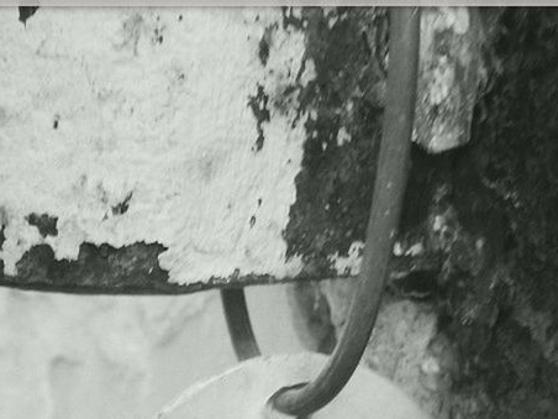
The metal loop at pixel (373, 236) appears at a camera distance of 0.17m.
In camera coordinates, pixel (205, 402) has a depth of 0.17m.
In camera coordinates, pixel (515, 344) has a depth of 0.20m.
